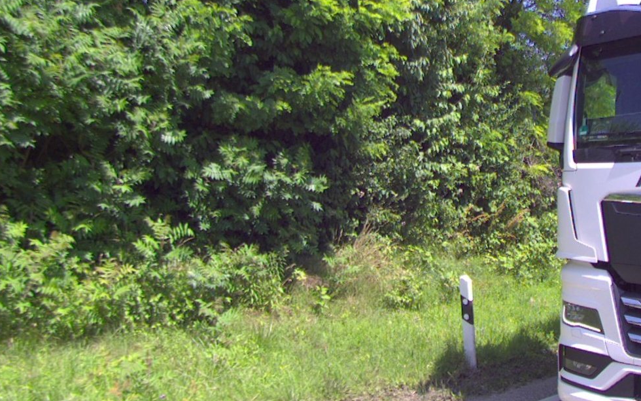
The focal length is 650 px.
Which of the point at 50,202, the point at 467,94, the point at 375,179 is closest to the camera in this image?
the point at 50,202

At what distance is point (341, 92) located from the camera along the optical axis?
26.7ft

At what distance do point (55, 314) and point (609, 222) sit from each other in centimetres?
519

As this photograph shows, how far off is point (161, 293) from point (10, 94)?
243 cm

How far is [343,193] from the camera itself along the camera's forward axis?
32.3ft

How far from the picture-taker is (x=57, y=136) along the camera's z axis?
8056mm

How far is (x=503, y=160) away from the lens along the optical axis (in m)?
12.9

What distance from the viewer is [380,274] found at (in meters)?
9.85

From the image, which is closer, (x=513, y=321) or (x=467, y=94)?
(x=513, y=321)

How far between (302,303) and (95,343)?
2.81 metres

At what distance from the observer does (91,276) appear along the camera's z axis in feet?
24.0

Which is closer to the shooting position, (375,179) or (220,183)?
(220,183)

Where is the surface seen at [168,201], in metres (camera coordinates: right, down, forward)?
(-1.92, 0.02, 8.46)

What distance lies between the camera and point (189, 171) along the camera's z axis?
7880 mm

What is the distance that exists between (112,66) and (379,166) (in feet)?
13.8

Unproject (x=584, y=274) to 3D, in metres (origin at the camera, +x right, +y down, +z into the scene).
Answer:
(2.04, 0.55, 4.87)

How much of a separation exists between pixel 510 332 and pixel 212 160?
4.31m

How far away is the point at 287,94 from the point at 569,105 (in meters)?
3.80

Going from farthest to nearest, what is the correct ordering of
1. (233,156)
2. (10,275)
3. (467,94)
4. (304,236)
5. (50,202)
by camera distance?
(467,94)
(304,236)
(233,156)
(50,202)
(10,275)

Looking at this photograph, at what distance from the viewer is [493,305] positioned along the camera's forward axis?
10.1m

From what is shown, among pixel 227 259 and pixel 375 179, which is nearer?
pixel 227 259

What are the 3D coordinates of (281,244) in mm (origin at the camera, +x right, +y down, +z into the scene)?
(-521, 582, 8942)

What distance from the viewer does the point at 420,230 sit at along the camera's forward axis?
11.5 meters
